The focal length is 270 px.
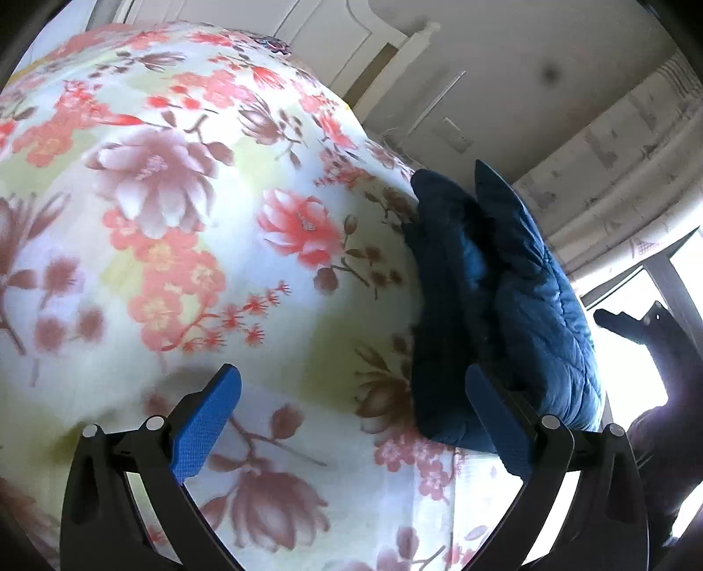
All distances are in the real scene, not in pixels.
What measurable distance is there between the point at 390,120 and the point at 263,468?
1173 mm

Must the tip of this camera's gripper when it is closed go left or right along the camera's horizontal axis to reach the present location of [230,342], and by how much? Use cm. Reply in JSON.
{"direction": "left", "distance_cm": 6.0}

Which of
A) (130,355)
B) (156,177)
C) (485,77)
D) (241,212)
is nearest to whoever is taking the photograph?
(130,355)

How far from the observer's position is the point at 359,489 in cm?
11.5

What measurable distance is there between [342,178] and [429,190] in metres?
0.093

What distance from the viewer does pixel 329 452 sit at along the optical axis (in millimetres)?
121

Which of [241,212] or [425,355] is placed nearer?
[241,212]

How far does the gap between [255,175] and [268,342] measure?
0.115 metres

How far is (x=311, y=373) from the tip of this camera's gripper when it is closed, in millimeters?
26

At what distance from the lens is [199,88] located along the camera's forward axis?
5.46 inches

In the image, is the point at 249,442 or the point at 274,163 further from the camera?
the point at 274,163

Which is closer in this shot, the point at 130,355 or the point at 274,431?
the point at 130,355

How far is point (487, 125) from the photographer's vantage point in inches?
35.86

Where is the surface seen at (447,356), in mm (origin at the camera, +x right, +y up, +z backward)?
(64, -45, -173)

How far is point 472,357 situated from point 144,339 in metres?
0.185

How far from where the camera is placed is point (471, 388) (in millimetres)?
105

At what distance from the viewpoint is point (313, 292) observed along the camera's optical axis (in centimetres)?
17.0

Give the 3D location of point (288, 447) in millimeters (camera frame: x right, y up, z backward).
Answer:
(-31, -75, -111)

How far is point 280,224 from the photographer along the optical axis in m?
0.182

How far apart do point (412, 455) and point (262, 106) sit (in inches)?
11.72

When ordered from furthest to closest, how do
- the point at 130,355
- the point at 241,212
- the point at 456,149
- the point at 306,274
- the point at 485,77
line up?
the point at 456,149 > the point at 485,77 > the point at 306,274 > the point at 241,212 > the point at 130,355

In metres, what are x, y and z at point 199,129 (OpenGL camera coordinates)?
(-0.098, 0.103, -0.130)

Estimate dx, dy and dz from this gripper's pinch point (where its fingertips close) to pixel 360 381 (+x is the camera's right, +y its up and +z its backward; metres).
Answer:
(0.004, -0.019, -0.024)

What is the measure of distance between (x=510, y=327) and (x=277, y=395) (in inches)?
5.69

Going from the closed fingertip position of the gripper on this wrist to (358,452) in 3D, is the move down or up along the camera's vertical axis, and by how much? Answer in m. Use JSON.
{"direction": "down", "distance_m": 0.053}

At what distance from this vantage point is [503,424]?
75 mm

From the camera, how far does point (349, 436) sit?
131mm
